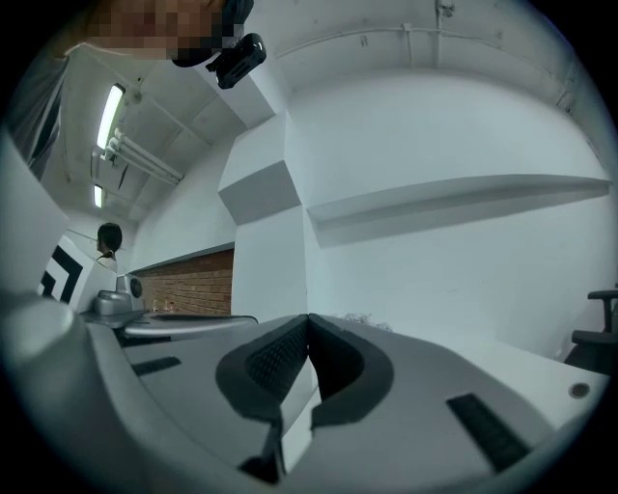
Operator: Where along the depth axis is the flowers at pixel [366, 319], counting from the camera?
Robot: 0.547 m.
Operator: Guess how far the point at [374, 343] is from the lens.
Robot: 0.062 m.
Operator: How much is the distance from the point at [307, 199] to the flowers at pixel [366, 319]?
Robot: 0.583 m.
Operator: Which of these is closer to the viewer: the point at [193, 176] or the point at [175, 251]?
Robot: The point at [175, 251].
Operator: Which is closer to the camera if you compare the point at [218, 198] and the point at [279, 233]?
Robot: The point at [279, 233].
